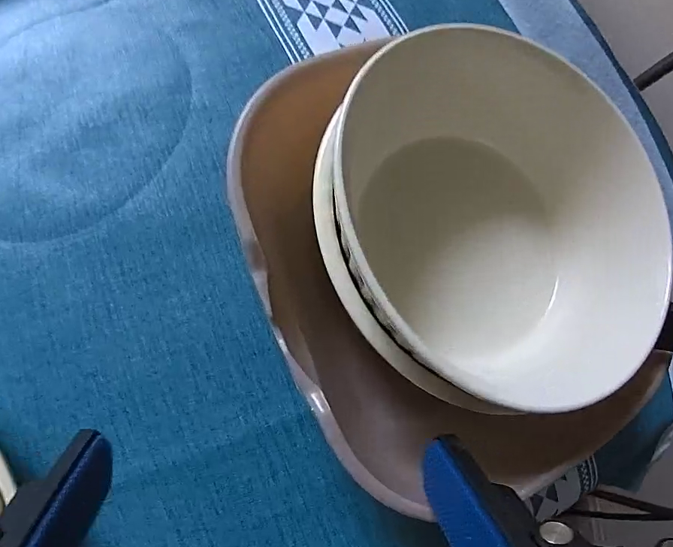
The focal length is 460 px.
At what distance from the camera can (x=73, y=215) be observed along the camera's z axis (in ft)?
0.565

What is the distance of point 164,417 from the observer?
16.0 centimetres

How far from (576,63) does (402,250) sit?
169mm

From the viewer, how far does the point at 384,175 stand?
0.576ft

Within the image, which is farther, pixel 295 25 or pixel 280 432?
pixel 295 25

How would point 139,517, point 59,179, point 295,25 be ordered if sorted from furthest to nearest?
1. point 295,25
2. point 59,179
3. point 139,517

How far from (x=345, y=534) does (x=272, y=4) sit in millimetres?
260

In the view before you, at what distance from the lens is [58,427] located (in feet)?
0.496

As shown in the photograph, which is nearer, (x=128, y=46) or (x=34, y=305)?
(x=34, y=305)

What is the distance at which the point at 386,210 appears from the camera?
0.571 ft

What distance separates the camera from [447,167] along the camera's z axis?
0.600ft

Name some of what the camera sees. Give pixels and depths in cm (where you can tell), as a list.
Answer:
- brown wavy-rimmed dish (300, 209)
- blue cloth (89, 171): 17.8 cm

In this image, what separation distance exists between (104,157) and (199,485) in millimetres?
144

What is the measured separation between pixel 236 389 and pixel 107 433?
0.182 ft

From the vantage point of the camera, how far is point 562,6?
20.9 cm

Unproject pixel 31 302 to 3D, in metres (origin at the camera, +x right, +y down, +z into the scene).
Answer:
(-0.125, 0.010, 0.161)

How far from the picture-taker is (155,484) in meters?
0.151

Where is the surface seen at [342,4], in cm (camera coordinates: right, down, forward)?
(0.9, -15.0, 22.7)
